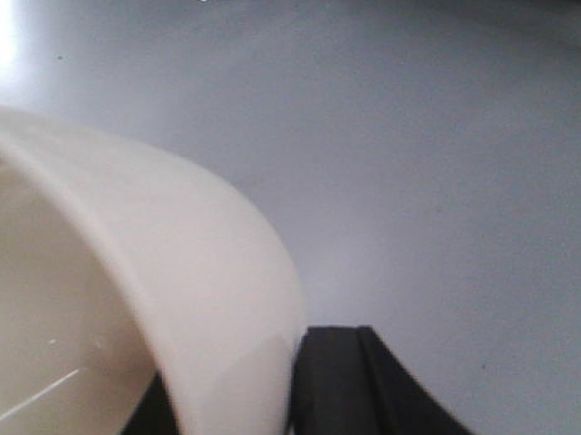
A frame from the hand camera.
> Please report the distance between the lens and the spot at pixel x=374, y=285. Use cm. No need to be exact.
140
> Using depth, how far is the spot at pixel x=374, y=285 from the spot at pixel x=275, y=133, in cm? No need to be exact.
64
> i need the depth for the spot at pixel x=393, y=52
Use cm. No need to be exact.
215
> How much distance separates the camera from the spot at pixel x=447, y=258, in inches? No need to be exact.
57
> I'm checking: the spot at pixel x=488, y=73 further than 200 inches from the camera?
no
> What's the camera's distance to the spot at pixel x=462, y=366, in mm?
1247
